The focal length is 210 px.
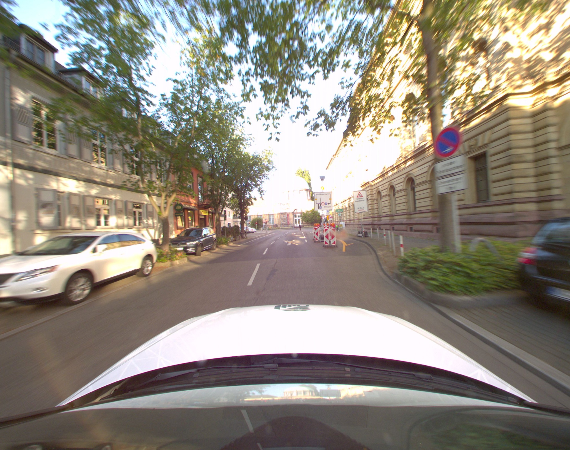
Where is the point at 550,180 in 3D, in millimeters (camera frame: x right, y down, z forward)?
(9160, -1503, 7461)

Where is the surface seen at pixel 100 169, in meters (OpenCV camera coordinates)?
(-10.69, -3.02, 12.10)

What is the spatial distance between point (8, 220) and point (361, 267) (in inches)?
521

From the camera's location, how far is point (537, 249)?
3.05m

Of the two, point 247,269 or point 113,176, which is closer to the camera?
point 247,269

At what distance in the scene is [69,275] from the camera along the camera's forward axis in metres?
4.94

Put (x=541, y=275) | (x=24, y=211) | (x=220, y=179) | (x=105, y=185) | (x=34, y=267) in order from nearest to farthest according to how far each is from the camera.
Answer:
(x=541, y=275), (x=34, y=267), (x=24, y=211), (x=105, y=185), (x=220, y=179)

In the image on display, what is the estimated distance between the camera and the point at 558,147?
7224mm

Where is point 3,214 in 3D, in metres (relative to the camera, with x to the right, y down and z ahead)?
(-10.68, -0.35, 7.98)

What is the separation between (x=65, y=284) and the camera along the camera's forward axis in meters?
4.82

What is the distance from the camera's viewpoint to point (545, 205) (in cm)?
754

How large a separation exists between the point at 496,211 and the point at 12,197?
62.6 feet

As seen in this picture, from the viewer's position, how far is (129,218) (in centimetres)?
1382

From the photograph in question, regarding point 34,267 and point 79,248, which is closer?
point 34,267

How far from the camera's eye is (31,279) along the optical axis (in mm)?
4453

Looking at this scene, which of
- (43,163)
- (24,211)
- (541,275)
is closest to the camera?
(541,275)

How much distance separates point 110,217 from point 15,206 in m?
4.50

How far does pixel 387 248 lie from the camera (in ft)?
35.8

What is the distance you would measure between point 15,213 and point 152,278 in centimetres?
617

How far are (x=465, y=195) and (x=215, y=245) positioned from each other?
15925 millimetres

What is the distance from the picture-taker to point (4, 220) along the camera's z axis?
7989mm

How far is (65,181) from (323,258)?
1268 centimetres

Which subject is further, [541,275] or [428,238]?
[428,238]
